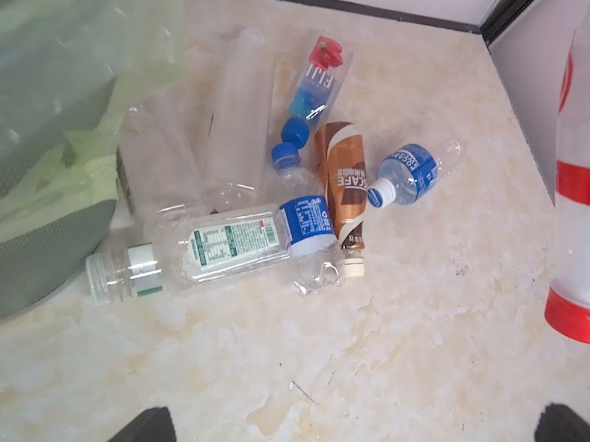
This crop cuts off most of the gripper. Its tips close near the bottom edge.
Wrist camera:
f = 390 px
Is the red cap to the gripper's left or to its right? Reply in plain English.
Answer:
It's right for the red cap.
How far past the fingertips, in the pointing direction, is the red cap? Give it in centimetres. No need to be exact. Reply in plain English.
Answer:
8 centimeters or so.
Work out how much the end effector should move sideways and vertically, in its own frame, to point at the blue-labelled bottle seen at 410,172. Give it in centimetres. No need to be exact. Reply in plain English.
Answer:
Go 7 centimeters right and 8 centimeters down.
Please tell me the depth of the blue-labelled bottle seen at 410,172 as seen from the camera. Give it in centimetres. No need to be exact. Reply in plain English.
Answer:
46 centimeters or so.
